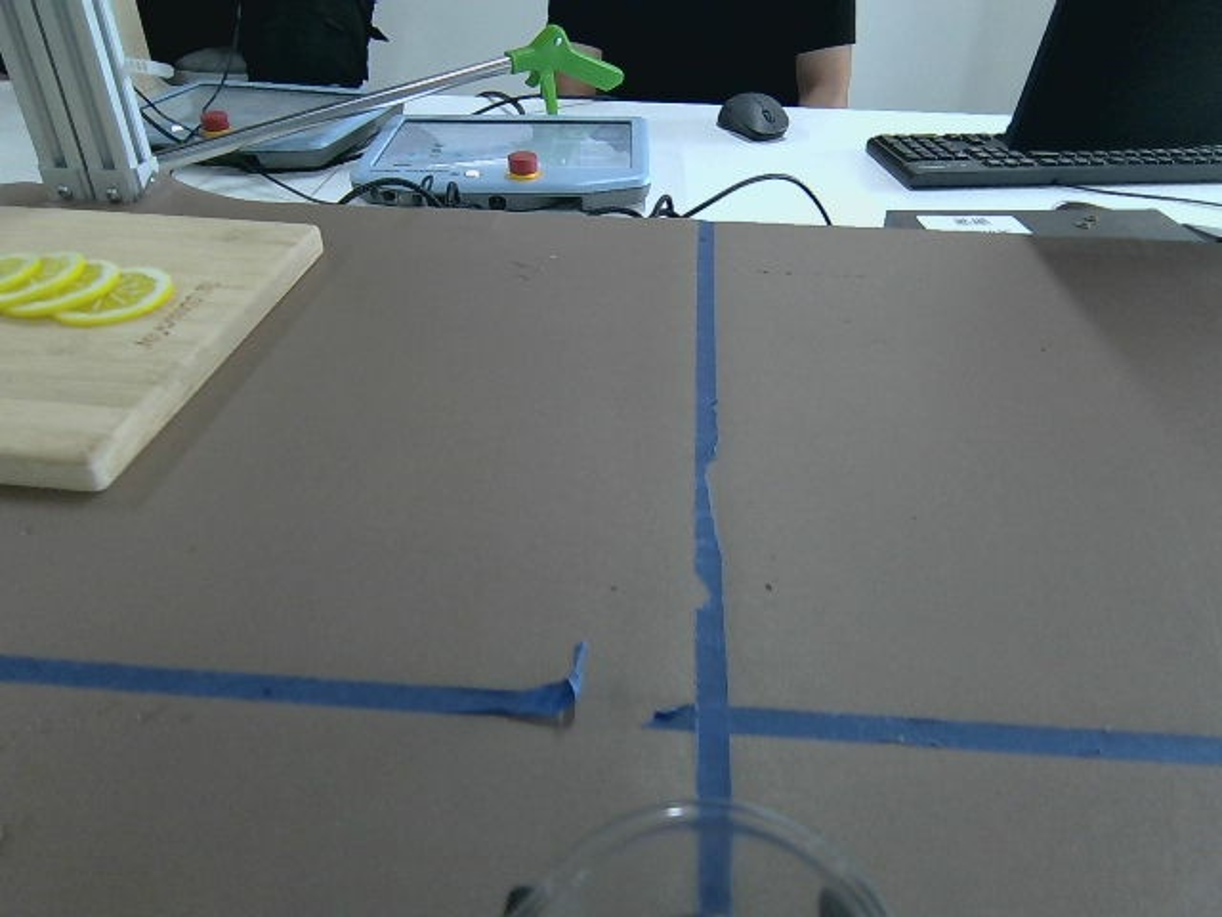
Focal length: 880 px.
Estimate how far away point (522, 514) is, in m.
0.342
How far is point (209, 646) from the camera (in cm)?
28.6
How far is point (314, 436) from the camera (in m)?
0.382
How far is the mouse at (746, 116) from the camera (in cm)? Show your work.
True span ≈ 8.5 cm
Edge pixels: (718, 116), (787, 116)
Span in the image = 787 - 718 = 69 px
Depth = focal length * true span / span in the image = 880 * 8.5 / 69 = 108.4 cm
